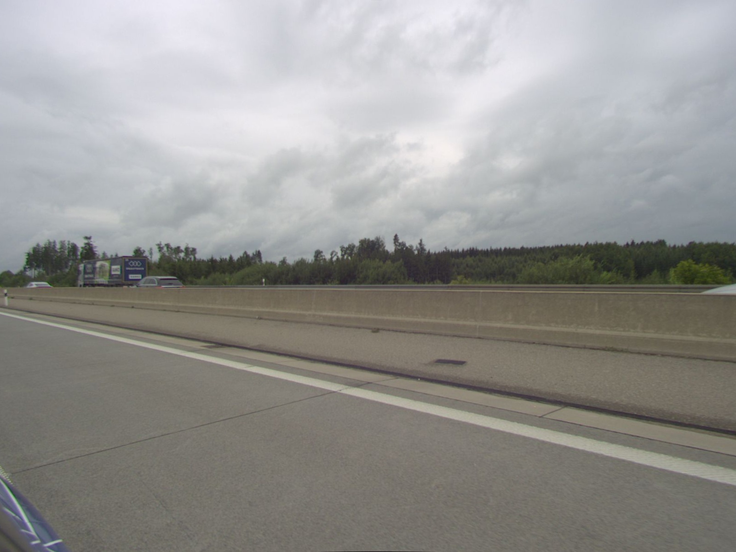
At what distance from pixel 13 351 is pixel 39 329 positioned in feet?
20.4

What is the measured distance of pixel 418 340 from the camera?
9.08 metres

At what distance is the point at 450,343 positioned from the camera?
8.58 metres

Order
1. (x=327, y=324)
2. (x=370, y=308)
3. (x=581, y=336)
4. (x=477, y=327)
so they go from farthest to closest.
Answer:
(x=327, y=324)
(x=370, y=308)
(x=477, y=327)
(x=581, y=336)

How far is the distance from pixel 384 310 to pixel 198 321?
750 cm

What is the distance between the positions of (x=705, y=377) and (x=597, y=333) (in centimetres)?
180

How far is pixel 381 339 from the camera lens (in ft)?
31.4

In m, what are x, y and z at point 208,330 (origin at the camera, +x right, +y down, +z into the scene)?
(-4.53, 1.49, 13.20)

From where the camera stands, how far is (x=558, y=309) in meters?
7.70

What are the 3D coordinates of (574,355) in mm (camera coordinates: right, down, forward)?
(3209, 1202, 7046)

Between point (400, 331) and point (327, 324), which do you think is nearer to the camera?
point (400, 331)

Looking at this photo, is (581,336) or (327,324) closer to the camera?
(581,336)

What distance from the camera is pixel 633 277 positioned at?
45.8 m

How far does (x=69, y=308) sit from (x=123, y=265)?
26763 mm

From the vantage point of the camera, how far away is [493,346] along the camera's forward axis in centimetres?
806

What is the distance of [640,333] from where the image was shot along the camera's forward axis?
6.81 metres

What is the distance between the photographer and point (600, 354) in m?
6.94

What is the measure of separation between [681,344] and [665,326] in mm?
313

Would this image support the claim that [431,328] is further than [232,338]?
No

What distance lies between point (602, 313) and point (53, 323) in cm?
1918

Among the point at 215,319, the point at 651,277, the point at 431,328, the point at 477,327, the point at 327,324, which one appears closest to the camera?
the point at 477,327

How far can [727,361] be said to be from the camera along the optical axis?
5.93 m

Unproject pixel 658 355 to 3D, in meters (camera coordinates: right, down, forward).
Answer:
(4.14, 1.11, 6.45)
